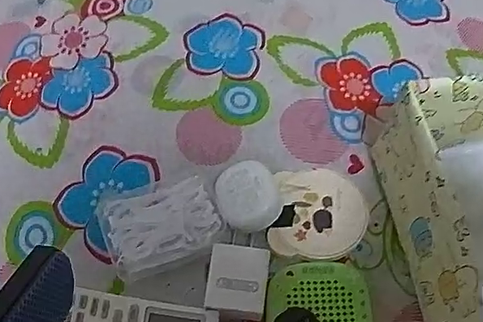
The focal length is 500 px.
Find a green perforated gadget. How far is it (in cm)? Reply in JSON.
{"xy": [321, 312], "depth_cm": 31.8}
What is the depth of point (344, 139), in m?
0.414
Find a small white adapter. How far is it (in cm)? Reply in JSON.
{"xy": [237, 276], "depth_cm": 31.5}
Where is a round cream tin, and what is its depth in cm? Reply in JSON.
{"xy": [319, 214], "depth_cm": 36.2}
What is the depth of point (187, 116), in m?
0.414
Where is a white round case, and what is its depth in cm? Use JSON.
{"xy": [245, 194], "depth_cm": 35.1}
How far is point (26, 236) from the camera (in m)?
0.337
